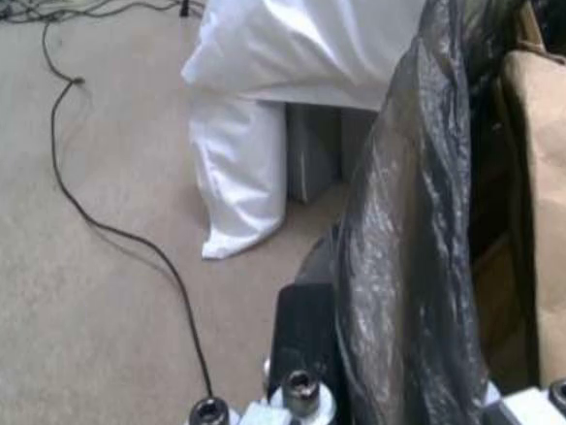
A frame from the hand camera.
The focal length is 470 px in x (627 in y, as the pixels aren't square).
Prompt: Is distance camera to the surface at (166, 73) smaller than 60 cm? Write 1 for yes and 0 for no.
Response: 0

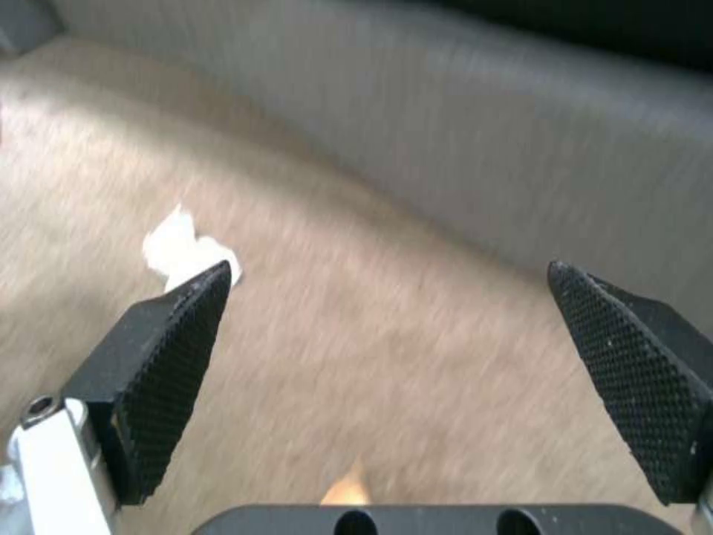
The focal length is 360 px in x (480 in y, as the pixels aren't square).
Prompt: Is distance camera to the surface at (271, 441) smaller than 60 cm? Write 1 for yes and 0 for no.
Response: 1

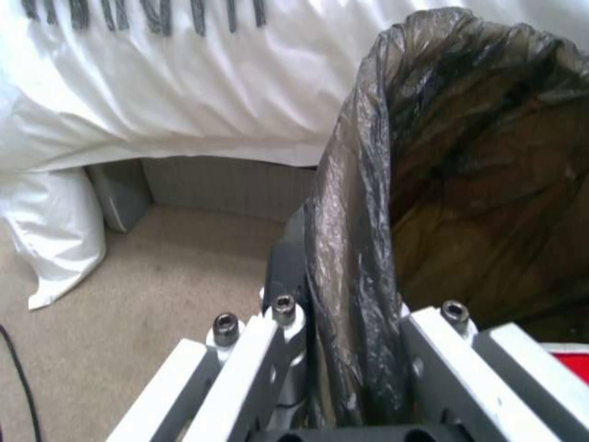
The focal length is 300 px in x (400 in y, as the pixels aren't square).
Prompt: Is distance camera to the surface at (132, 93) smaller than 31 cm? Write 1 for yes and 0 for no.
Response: 0

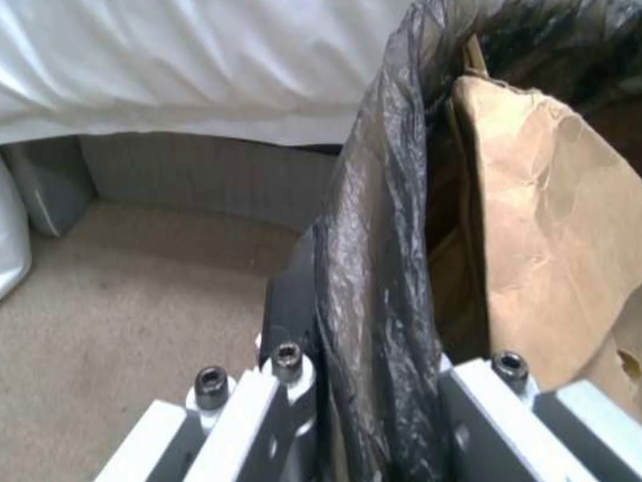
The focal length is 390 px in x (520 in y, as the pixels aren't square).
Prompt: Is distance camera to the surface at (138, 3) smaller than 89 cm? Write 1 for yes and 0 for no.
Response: 1

